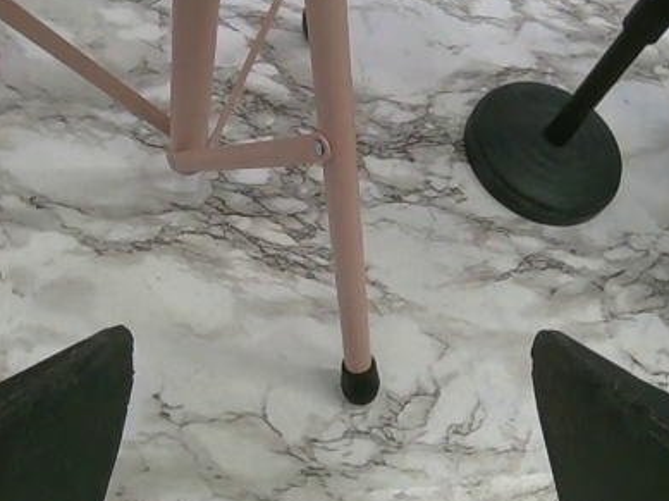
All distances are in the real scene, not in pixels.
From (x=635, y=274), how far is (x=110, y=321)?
322 mm

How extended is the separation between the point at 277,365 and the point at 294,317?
0.095ft

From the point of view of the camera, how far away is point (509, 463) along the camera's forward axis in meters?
0.352

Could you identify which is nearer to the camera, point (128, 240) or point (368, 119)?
point (128, 240)

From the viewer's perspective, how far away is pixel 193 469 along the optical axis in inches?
12.53

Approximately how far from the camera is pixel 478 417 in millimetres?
361

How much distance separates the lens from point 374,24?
0.489m

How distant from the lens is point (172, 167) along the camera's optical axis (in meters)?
0.366

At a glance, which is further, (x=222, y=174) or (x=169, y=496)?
(x=222, y=174)

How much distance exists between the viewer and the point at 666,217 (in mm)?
462

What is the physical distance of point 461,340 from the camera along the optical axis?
0.381 m

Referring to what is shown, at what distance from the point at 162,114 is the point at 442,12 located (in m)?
0.261

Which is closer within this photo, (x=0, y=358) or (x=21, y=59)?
(x=0, y=358)

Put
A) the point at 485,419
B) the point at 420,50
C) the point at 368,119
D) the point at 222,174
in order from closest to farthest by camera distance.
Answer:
the point at 485,419, the point at 222,174, the point at 368,119, the point at 420,50

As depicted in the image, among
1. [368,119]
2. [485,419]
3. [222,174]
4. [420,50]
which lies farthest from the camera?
[420,50]

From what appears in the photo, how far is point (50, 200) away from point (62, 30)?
0.125 meters

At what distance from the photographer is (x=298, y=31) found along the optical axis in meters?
0.469

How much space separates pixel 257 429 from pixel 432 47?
30.4 centimetres

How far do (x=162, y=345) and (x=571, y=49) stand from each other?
38.9cm

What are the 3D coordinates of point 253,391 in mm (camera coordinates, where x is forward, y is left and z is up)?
(342, 41, -71)

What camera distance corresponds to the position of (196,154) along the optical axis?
329mm

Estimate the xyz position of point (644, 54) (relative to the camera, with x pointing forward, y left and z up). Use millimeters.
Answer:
(543, -254, 161)

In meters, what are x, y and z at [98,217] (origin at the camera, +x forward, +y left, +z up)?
(0.370, 0.127, 0.018)
